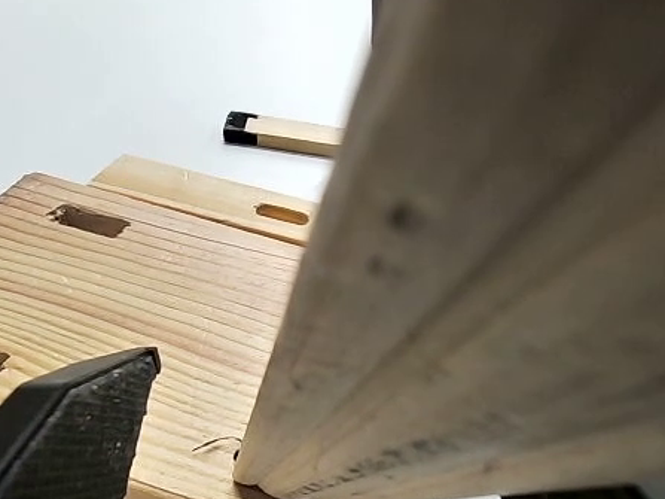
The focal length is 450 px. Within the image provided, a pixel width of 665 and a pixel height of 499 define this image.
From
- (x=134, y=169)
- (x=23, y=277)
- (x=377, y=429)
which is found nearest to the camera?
(x=377, y=429)

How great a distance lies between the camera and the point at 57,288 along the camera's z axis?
174 millimetres

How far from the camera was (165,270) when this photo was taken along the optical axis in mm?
189

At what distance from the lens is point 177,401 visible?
145 mm

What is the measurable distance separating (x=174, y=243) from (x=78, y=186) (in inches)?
2.47

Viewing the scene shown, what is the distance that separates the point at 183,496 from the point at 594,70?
0.14 meters

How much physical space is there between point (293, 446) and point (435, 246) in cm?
5.9

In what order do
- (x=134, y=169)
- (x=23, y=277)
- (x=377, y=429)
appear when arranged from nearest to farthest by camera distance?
1. (x=377, y=429)
2. (x=23, y=277)
3. (x=134, y=169)

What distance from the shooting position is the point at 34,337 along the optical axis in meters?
0.14

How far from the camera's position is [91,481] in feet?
0.21

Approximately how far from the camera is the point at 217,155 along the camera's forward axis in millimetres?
312

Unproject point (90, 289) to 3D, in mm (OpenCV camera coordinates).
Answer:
(-98, 16, 176)

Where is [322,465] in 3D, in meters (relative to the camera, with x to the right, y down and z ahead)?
(-0.002, 0.043, 0.084)

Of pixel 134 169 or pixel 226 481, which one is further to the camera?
pixel 134 169

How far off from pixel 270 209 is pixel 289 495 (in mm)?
158

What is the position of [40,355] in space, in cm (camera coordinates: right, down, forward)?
(-9.4, 3.4, 13.6)

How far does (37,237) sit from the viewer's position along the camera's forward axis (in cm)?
19.2

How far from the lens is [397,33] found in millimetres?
40

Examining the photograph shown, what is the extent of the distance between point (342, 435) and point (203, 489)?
0.08 metres

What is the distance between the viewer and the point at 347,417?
0.218 feet

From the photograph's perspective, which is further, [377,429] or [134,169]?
[134,169]

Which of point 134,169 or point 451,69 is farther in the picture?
point 134,169

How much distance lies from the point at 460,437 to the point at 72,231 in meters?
0.20
